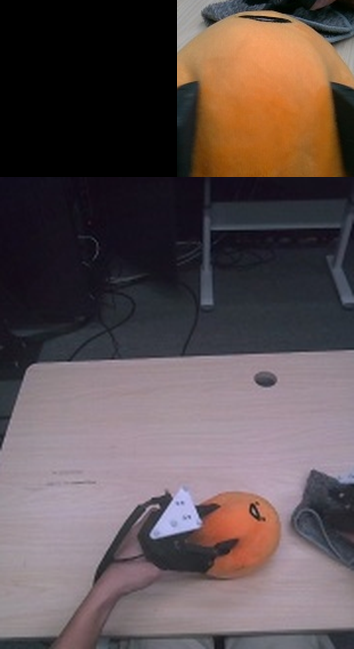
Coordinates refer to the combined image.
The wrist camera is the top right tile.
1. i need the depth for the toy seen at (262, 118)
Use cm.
Roughly 8.6 cm.
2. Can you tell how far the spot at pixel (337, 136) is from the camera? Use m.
Roughly 0.093 m.
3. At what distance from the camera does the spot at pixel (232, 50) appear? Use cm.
Roughly 9.0 cm.
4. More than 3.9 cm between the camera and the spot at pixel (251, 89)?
Yes.
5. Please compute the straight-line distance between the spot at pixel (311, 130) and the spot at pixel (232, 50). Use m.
Roughly 0.040 m.
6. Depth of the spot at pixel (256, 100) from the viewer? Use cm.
Roughly 8.6 cm.
